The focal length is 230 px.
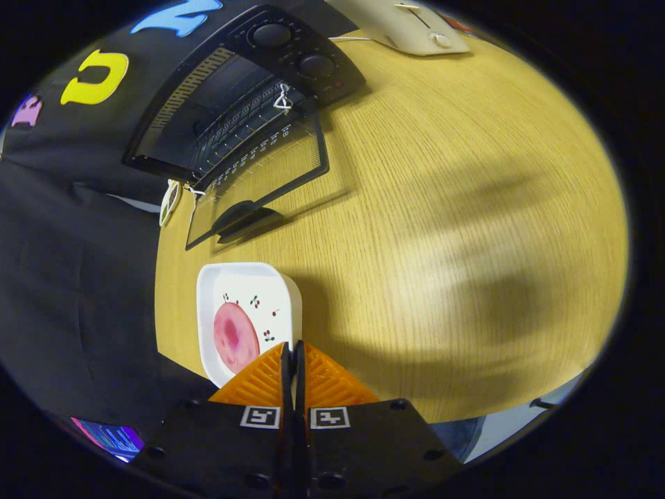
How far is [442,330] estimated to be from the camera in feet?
0.46

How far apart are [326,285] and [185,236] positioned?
384 millimetres

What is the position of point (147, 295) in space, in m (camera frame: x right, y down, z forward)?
(-0.729, 0.208, 0.669)

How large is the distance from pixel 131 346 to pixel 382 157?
976mm

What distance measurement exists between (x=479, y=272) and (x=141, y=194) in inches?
48.99

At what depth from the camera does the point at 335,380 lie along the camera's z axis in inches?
3.80

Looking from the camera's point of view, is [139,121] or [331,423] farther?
[139,121]

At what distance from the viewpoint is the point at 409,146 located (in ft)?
0.58

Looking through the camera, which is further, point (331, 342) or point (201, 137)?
point (201, 137)

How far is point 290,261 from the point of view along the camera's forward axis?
232 mm

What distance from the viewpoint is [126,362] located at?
45.5cm

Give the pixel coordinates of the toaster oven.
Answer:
(240, 103)

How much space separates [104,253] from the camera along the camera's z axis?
559 millimetres

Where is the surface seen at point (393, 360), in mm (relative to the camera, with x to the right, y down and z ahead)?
(52, 100, 158)

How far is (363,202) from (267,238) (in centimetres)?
12.4

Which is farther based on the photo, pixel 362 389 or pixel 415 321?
pixel 415 321

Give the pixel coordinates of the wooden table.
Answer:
(440, 207)

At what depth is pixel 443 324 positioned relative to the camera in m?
0.14

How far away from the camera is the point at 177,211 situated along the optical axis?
484 mm

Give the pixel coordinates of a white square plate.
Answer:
(267, 285)
